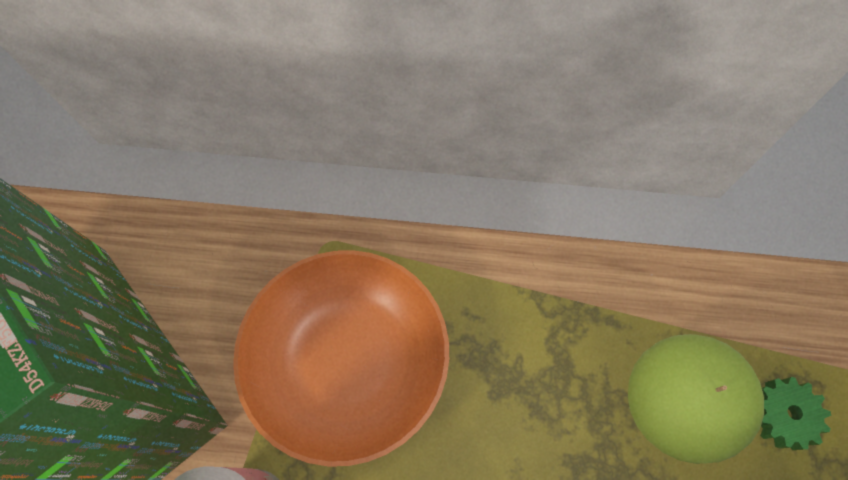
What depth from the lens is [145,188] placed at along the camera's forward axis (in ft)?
3.855

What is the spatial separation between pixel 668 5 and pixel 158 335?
25.03 inches

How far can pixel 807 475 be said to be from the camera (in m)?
0.420

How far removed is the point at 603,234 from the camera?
1.126 m

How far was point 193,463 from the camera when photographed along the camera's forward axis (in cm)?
43.1

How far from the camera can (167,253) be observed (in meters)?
0.485

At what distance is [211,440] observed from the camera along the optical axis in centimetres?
43.6

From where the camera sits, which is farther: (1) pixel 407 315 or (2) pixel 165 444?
(1) pixel 407 315

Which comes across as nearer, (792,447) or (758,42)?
(792,447)

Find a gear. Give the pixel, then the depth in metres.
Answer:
(801,417), 0.420 metres

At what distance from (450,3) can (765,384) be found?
0.536 metres

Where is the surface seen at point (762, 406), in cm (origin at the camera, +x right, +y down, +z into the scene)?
(20.3, 10.0, 37.8)

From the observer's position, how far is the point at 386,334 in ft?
1.493

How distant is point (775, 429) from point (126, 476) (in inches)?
16.22

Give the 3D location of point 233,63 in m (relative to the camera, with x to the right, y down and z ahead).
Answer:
(-0.277, -0.257, 0.916)

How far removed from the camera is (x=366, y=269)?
454 millimetres

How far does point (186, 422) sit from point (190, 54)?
68.0cm
